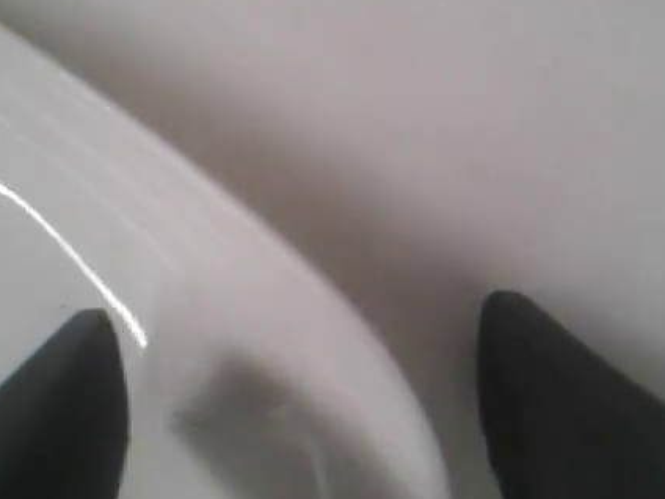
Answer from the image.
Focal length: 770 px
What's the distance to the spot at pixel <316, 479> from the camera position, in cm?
12.0

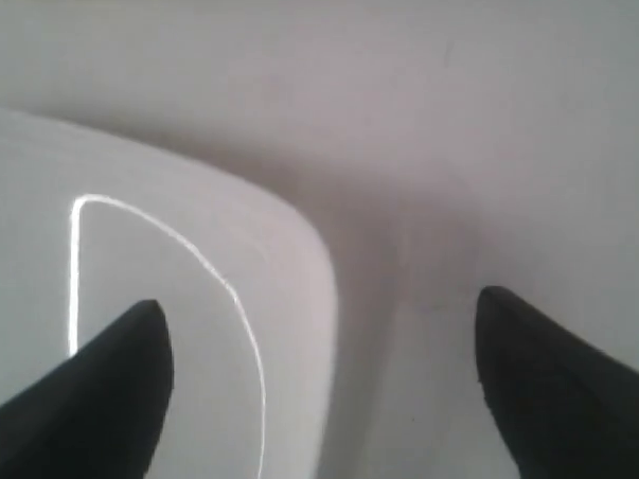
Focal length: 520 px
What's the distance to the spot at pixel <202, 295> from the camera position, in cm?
21.1

